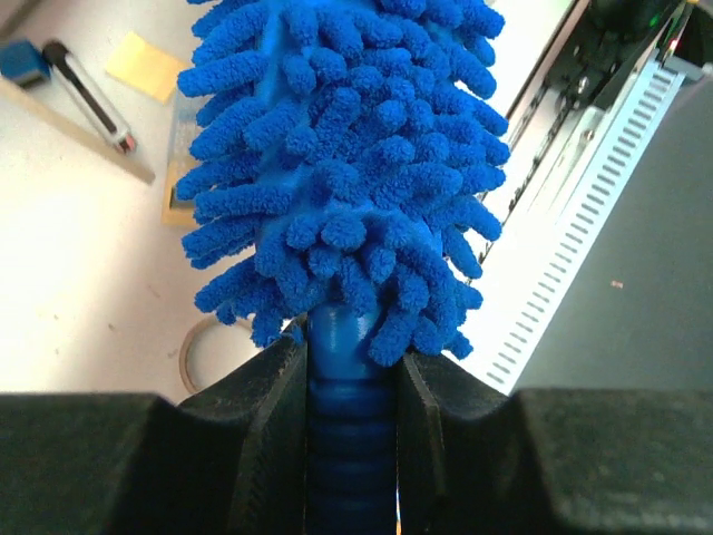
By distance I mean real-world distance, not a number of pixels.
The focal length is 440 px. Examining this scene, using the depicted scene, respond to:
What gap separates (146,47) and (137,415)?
0.56m

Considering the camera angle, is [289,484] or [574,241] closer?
[289,484]

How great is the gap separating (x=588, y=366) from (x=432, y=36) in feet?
1.23

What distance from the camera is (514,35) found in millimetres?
453

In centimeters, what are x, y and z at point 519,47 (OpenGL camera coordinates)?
(16.9, 22.8, -45.1)

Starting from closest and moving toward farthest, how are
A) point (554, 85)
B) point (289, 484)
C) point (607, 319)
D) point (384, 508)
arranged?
point (289, 484) → point (384, 508) → point (607, 319) → point (554, 85)

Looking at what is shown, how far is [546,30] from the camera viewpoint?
0.45m

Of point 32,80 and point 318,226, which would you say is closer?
point 318,226

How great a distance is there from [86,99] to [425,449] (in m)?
0.55

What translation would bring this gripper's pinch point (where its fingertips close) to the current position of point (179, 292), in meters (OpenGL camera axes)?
(-0.178, -0.008, -0.295)

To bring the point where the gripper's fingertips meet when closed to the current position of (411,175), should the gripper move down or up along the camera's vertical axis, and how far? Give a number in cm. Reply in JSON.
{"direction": "up", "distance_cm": 4.0}

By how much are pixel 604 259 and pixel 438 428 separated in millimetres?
416

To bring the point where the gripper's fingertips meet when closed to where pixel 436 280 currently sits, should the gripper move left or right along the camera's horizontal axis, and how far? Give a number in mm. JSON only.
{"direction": "right", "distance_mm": 21}

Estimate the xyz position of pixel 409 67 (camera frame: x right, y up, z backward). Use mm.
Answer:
(13, 51, -111)

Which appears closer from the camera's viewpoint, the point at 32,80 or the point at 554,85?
the point at 554,85

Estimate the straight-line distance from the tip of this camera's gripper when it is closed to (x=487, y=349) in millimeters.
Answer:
297

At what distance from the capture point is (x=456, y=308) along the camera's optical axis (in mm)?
113

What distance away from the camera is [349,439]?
0.352 feet

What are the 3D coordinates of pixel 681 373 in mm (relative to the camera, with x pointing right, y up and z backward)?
(294, -97, -392)

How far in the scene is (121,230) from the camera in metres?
0.46

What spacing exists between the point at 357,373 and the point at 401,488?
0.03m

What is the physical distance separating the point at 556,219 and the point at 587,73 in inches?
5.84

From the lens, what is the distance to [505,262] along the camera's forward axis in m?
0.42

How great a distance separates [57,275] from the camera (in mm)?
458

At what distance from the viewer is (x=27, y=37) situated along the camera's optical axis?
0.50 m

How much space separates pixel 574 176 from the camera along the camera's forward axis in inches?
16.80

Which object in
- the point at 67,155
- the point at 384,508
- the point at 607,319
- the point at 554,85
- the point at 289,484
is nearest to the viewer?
the point at 289,484
